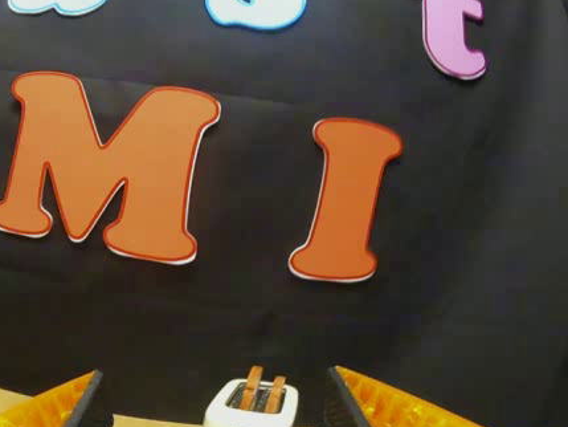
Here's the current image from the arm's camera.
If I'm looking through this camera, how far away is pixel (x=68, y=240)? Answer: about 665 millimeters
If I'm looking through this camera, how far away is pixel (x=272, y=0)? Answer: about 733 millimeters
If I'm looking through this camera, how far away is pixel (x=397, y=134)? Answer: about 769 millimeters
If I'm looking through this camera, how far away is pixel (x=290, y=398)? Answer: about 641 millimeters
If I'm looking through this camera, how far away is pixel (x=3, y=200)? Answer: about 636 millimeters
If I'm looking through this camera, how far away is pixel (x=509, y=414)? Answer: about 759 millimeters
